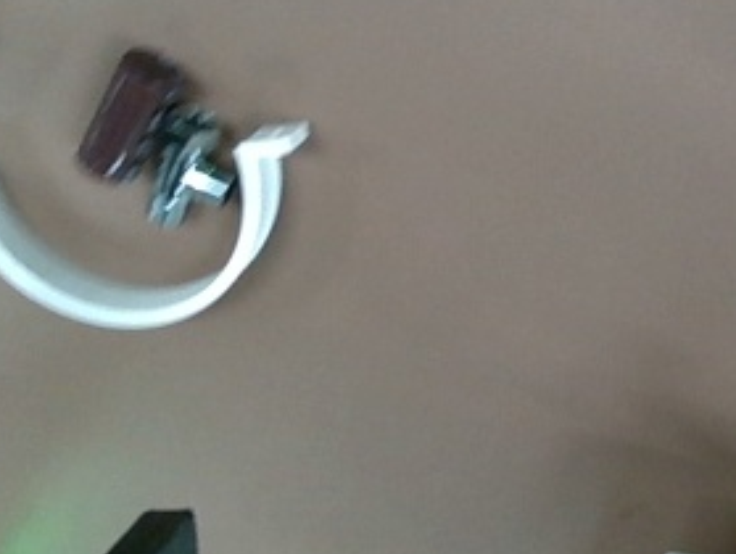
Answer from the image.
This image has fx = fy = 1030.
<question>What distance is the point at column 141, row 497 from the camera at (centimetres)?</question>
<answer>~63.5 centimetres.</answer>
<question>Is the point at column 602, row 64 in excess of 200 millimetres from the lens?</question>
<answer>Yes.</answer>
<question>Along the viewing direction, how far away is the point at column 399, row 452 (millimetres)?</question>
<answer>~573 millimetres.</answer>
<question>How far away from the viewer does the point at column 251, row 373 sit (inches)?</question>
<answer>~22.6 inches.</answer>
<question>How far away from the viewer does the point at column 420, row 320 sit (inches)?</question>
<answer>~20.9 inches.</answer>
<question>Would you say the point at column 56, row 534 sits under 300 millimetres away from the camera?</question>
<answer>No.</answer>
